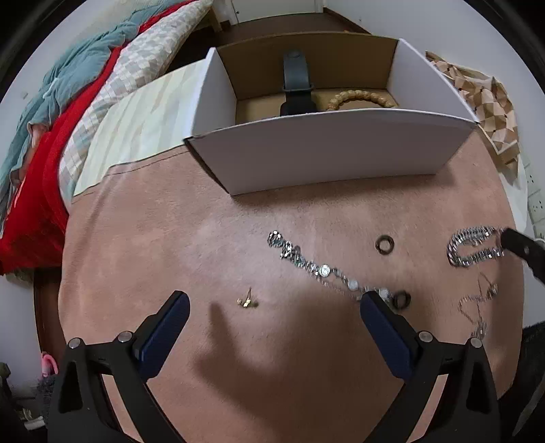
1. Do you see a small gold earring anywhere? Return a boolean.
True
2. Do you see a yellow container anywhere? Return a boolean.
False
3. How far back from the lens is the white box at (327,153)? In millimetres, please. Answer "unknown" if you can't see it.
Maybe 110 millimeters.
